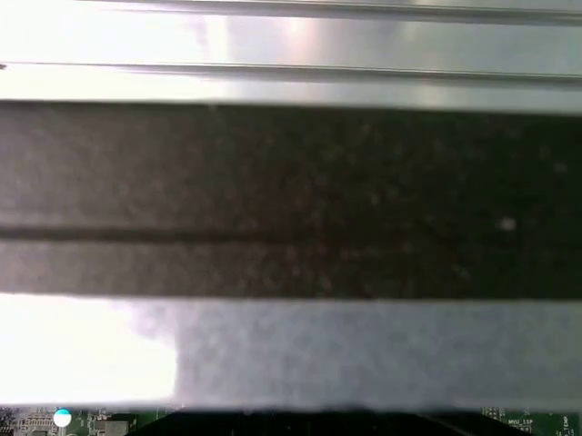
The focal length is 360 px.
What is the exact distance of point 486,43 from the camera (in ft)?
0.688

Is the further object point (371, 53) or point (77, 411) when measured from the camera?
point (371, 53)

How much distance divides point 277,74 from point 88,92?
0.364ft

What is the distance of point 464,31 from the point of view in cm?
21.0

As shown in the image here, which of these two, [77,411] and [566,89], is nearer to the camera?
[77,411]

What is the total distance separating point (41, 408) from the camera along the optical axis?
162mm

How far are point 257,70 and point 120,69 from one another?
8.0 cm

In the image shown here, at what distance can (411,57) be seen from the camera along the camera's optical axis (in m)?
0.209

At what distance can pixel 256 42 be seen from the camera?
20.9cm

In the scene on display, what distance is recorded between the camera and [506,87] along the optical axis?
21.0 centimetres

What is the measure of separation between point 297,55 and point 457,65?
94mm

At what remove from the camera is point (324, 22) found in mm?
210

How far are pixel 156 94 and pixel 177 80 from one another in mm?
15

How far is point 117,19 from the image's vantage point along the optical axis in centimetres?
20.8

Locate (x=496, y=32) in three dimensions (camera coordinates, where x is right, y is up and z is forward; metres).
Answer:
(0.121, 0.113, 0.210)

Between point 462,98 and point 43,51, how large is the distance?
246mm

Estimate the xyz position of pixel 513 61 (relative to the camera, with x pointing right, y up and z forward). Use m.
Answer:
(0.131, 0.095, 0.209)

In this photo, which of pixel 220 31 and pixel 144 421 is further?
pixel 220 31

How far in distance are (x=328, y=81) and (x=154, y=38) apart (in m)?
0.105

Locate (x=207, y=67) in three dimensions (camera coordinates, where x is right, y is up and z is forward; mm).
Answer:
(-49, 90, 209)

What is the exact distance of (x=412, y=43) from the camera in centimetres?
21.0
